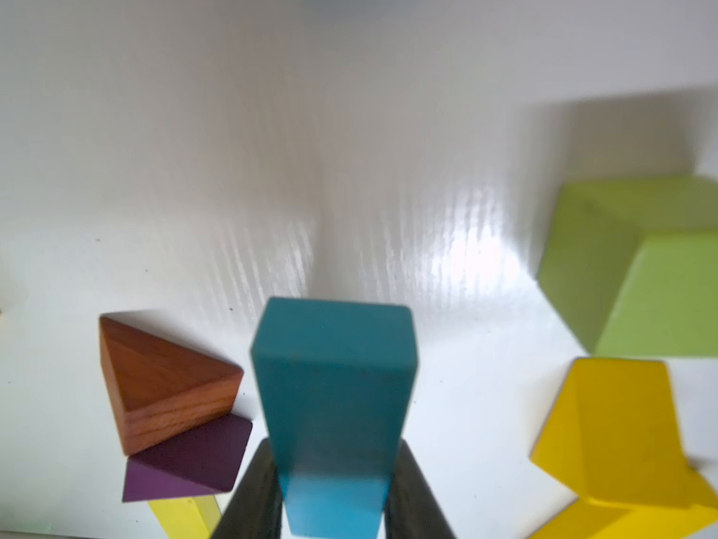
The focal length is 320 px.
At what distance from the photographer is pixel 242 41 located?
2.77 inches

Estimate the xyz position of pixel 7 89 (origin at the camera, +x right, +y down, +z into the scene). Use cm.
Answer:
(-9.2, -4.4, 7.7)

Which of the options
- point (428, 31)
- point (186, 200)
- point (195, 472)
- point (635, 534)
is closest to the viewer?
point (428, 31)

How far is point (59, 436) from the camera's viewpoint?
0.16m

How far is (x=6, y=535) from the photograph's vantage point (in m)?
0.24

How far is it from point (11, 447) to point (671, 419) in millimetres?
312

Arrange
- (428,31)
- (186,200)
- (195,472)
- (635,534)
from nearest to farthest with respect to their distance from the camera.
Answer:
(428,31), (186,200), (195,472), (635,534)

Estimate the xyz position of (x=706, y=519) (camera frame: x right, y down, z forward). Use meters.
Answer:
(0.132, 0.090, 0.132)

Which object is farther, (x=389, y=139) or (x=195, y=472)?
(x=195, y=472)

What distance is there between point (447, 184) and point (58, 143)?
10.7 centimetres

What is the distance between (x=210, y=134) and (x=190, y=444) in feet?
0.38

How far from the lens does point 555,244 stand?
0.09m

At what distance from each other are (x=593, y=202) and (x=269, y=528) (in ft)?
0.34

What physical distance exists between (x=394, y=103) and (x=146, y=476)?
0.15 metres

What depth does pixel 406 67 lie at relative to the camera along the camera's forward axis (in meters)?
0.07

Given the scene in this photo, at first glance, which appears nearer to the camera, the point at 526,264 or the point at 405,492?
the point at 405,492

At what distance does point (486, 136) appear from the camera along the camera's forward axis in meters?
0.08

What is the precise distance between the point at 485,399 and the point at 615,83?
0.10 m

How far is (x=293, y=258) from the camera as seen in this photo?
0.321 ft

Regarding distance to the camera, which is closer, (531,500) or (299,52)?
(299,52)

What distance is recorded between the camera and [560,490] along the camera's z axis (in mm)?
155

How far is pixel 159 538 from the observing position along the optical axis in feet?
0.73

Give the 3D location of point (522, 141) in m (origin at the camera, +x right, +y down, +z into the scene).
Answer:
(0.038, -0.028, 0.080)
